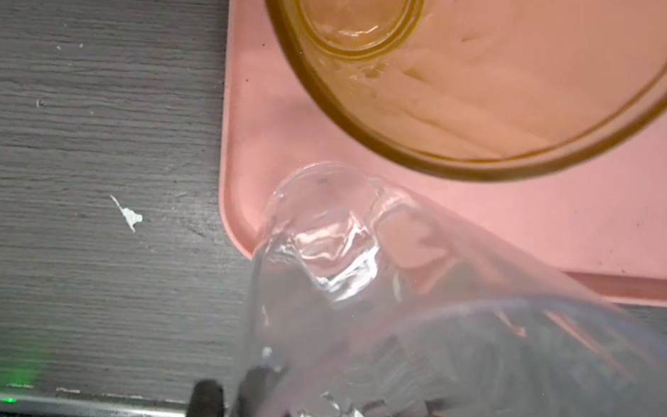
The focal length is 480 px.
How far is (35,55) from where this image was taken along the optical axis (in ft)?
0.65

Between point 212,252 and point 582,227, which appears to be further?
point 582,227

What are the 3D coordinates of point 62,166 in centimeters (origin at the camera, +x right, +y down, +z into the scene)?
(-13.5, -1.9, 21.7)

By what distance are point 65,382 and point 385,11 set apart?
0.25 metres

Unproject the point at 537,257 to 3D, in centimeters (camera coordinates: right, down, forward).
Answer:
(9.6, 2.0, 26.7)

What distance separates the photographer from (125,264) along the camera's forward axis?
0.781 ft

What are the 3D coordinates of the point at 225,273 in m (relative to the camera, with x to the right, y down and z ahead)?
(-0.057, 0.031, 0.249)

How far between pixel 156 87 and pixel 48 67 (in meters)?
0.05

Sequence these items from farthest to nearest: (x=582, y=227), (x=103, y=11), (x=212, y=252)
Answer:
(x=582, y=227) > (x=212, y=252) > (x=103, y=11)

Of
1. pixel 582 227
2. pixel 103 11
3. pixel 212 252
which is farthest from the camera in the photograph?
pixel 582 227

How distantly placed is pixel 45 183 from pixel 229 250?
9.9 centimetres

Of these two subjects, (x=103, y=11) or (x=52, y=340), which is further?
(x=52, y=340)

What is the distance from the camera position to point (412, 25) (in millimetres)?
222

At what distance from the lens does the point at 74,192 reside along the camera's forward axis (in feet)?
0.73

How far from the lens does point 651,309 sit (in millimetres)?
290

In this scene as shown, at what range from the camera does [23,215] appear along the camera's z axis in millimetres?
221

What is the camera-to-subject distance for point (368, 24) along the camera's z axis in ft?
0.71

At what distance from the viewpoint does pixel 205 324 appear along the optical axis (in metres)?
0.26

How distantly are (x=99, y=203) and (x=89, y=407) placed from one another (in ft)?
0.37

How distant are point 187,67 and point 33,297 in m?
0.14

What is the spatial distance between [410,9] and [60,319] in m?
0.23

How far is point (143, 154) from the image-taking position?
0.22 m
